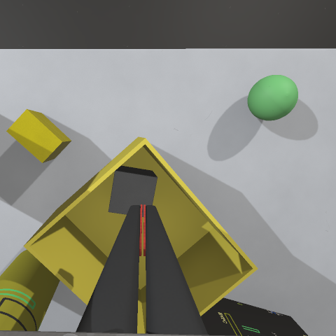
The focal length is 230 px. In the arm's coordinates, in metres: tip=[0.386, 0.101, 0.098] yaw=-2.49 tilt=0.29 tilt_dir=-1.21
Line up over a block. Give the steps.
Block: at (132, 189)
Where the gripper would land: (136, 181)
Error right in the image ≈ -0.004 m
Error up in the image ≈ -0.007 m
Image right, in the arm's axes = (cos(yaw), sin(yaw)) = (cos(-2.49), sin(-2.49)) = (-0.795, -0.606)
Image up, in the arm's axes = (-sin(yaw), cos(yaw)) = (0.606, -0.795)
Move = error right × image right + error up × image up = -0.004 × (-0.795, -0.606) + (-0.007) × (0.606, -0.795) = (-0.001, 0.008) m
New position = tip + move = (0.386, 0.101) + (-0.001, 0.008) = (0.385, 0.109) m
Length of the move = √((-0.001)² + 0.008²) = 0.008 m
Lined up before the move (within 0.02 m)? 0.008 < 0.02, so yes
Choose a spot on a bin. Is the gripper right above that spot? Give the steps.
Bin: at (98, 229)
Where the gripper would land: (136, 181)
Error right in the image ≈ -0.038 m
Error up in the image ≈ -0.061 m
Image right, in the arm's axes = (cos(yaw), sin(yaw)) = (cos(-2.49), sin(-2.49)) = (-0.795, -0.606)
Image up, in the arm's axes = (-sin(yaw), cos(yaw)) = (0.606, -0.795)
Move = error right × image right + error up × image up = -0.038 × (-0.795, -0.606) + (-0.061) × (0.606, -0.795) = (-0.007, 0.072) m
New position = tip + move = (0.386, 0.101) + (-0.007, 0.072) = (0.379, 0.173) m
Length of the move = √((-0.007)² + 0.072²) = 0.072 m
Lined up (within 0.02 m)? 0.072 ≥ 0.02, so no
